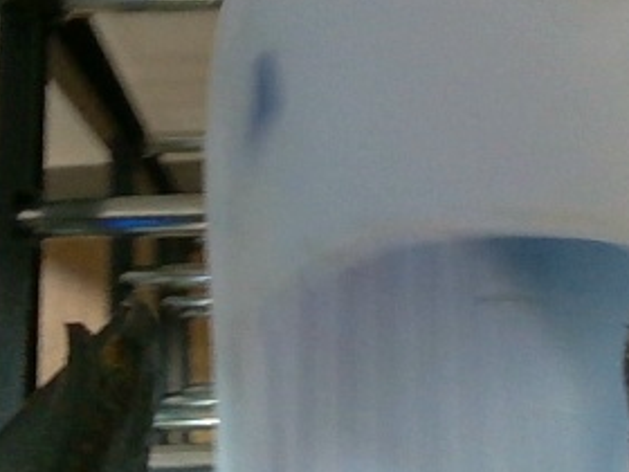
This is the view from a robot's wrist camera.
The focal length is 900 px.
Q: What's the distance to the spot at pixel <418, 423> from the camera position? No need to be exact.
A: 19 centimetres
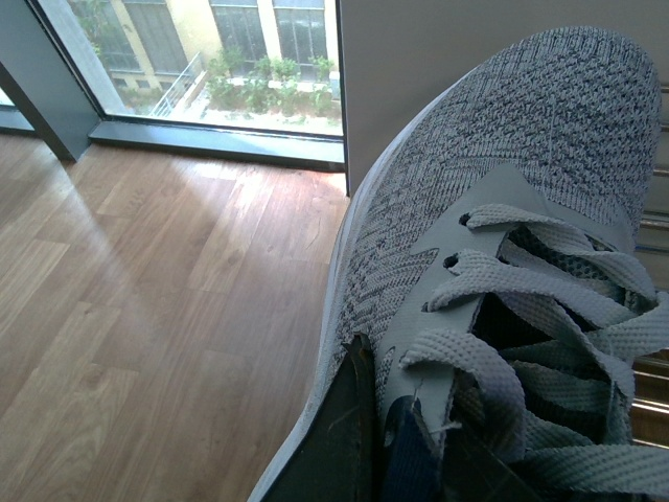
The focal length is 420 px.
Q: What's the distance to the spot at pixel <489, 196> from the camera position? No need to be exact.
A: 11 centimetres
